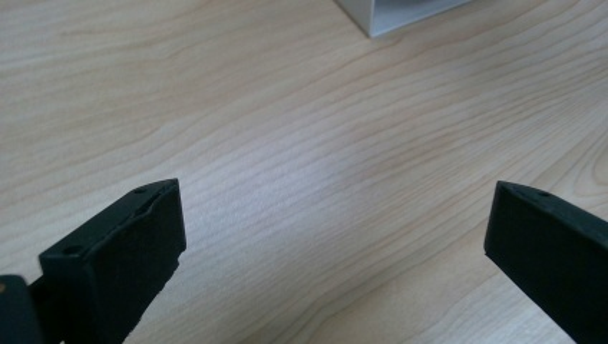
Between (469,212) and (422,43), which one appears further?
(422,43)

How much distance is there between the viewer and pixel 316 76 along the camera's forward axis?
183 mm

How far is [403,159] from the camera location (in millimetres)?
160

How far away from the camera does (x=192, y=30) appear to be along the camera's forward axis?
0.20 metres

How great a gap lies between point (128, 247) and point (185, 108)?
0.12m

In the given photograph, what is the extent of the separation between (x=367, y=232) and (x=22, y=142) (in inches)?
6.92

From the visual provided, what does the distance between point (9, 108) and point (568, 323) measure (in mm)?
243

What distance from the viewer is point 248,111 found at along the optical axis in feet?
0.56

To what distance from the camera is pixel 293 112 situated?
17.0 centimetres

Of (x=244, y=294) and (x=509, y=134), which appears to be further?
(x=509, y=134)

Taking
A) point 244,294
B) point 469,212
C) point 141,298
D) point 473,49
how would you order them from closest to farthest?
point 141,298 < point 244,294 < point 469,212 < point 473,49

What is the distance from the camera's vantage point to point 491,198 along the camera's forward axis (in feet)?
0.50

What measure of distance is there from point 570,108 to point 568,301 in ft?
0.55

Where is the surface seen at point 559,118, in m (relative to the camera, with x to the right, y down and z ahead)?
(0.146, -0.031, 0.177)

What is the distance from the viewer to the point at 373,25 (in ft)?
0.64

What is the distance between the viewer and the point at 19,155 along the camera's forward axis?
15.1 centimetres

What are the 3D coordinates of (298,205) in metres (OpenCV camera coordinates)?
(-0.002, 0.016, 0.146)

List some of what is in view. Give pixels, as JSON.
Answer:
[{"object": "white box", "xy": [402, 15]}]
